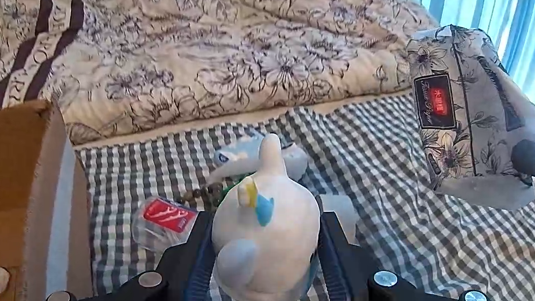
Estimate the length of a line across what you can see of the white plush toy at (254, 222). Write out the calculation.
Actual span ≈ 3.4 cm
Edges: (214, 217), (318, 231)
Apparent span = √((318 - 214)² + (231 - 217)²) = 105 px
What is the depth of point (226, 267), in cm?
8.3
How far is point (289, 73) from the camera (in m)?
0.537
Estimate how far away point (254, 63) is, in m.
0.535
